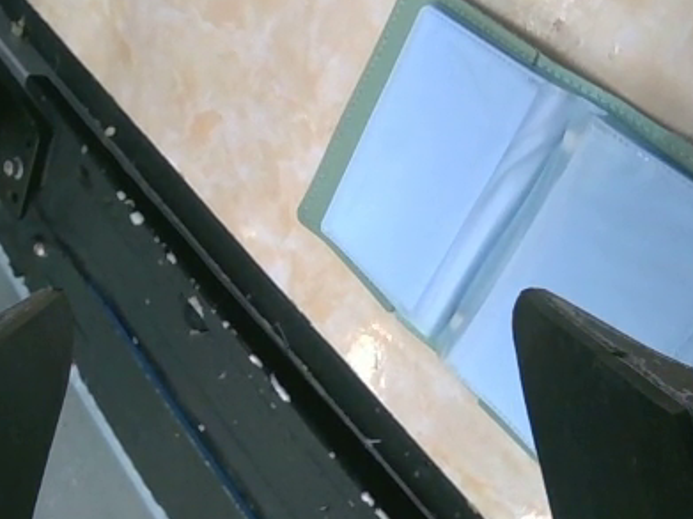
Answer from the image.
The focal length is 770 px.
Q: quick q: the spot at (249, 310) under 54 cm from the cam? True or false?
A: true
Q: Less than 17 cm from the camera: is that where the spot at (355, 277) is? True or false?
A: false
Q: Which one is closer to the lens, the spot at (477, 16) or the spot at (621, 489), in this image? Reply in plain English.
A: Between the spot at (477, 16) and the spot at (621, 489), the one that comes first in depth is the spot at (621, 489).
